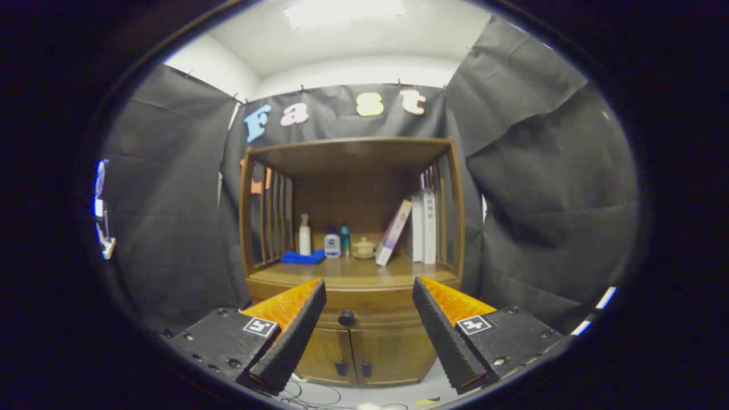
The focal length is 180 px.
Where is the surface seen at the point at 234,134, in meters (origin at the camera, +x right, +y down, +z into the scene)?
(-0.997, -0.620, 0.966)

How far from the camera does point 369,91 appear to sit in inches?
40.72

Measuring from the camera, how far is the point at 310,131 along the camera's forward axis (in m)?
1.016

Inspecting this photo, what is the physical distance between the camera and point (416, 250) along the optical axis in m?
0.663

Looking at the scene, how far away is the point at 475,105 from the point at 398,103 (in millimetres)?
518

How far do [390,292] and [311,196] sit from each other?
25.31 inches

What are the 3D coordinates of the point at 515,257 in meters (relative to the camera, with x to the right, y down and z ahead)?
(0.743, 0.293, 0.675)

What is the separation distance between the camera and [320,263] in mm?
661

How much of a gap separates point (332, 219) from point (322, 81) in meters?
1.224

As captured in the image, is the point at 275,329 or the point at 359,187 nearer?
the point at 275,329

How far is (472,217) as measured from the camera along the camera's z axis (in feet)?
2.988

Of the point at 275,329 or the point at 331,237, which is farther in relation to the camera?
the point at 331,237

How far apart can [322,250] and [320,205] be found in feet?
0.816

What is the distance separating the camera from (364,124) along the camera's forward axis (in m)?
1.026

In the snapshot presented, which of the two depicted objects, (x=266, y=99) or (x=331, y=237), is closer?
(x=331, y=237)

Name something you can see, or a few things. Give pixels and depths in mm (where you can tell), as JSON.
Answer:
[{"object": "blue cloth", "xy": [303, 258], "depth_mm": 687}, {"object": "drawer", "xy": [347, 310]}, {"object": "wooden cabinet", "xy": [350, 336]}]

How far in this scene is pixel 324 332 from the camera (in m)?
0.346

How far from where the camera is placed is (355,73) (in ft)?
3.475
